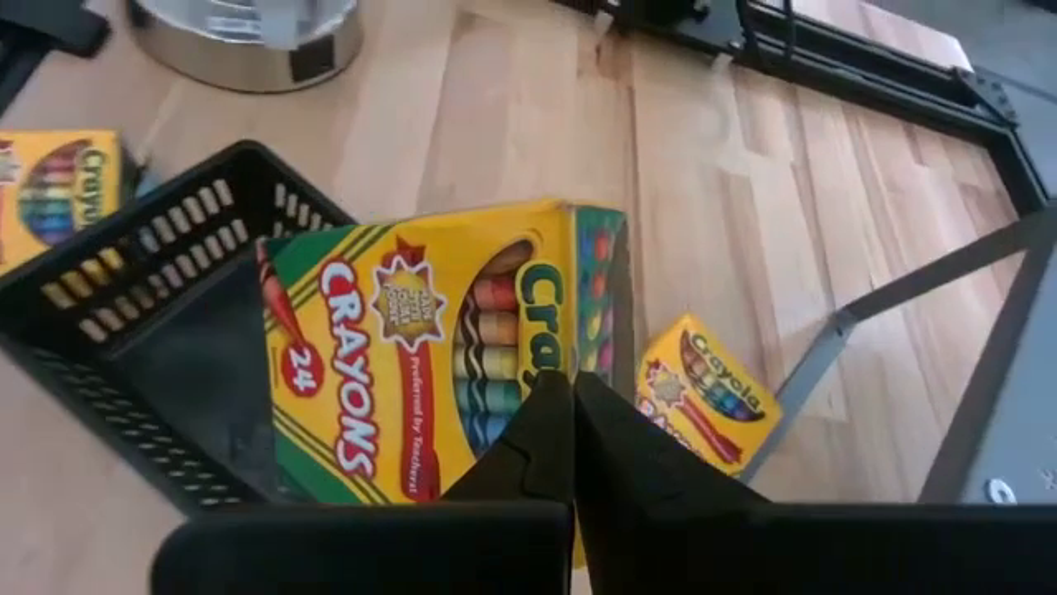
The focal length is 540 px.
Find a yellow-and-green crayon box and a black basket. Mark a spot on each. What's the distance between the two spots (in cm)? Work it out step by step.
Yellow-and-green crayon box: at (702, 399), depth: about 26.4 cm
Black basket: at (134, 331), depth: about 22.7 cm
Offset across the image: about 25.7 cm
Depth offset = 26.4 - 22.7 = 3.7 cm
Total distance = sqrt(offset across the image^2 + depth offset^2) = sqrt(25.7^2 + 3.7^2) = 26.0 cm
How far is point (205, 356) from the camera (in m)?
0.23
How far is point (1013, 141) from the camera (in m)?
0.51
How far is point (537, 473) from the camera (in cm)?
6.5
